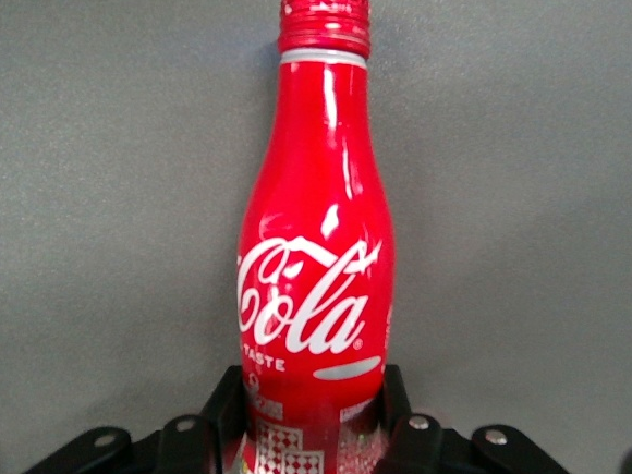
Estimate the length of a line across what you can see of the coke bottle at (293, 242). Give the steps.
Physical size ≈ 4.6 cm
Endpoints: (239, 240), (393, 246)
Apparent size = √((393 - 239)² + (246 - 240)²) = 154 px
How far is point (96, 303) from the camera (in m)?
0.155
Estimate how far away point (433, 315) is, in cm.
17.1
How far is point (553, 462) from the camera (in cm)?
9.0
